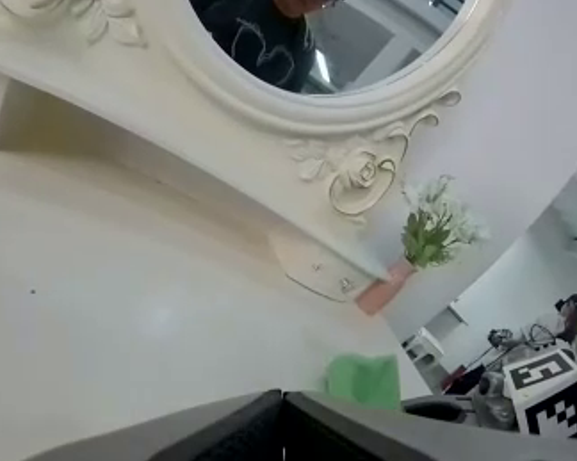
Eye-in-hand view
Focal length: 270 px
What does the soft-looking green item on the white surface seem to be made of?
Fabric or sponge
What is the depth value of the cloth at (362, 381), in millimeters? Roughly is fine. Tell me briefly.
Around 235 mm.
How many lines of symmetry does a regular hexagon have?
A regular hexagon has six lines of symmetry.
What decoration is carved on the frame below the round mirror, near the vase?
A rose with curling scrolls
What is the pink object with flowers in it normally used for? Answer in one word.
Displaying
